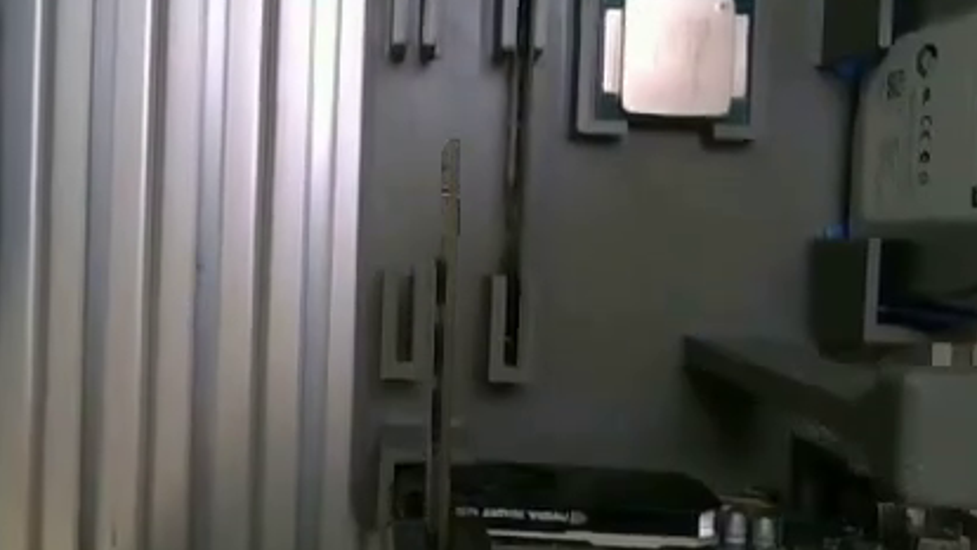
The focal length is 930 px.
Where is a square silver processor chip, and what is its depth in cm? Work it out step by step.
Location: (673, 41)
Endpoints: (605, 54), (737, 54)
Span in pixels = 737 - 605 = 132 px
True span ≈ 4.5 cm
Distance = focal length × true span / span in pixels = 930 × 4.5 / 132 = 31.7 cm
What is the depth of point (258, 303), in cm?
33.7
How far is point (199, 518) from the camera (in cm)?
33.9
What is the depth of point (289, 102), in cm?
33.5
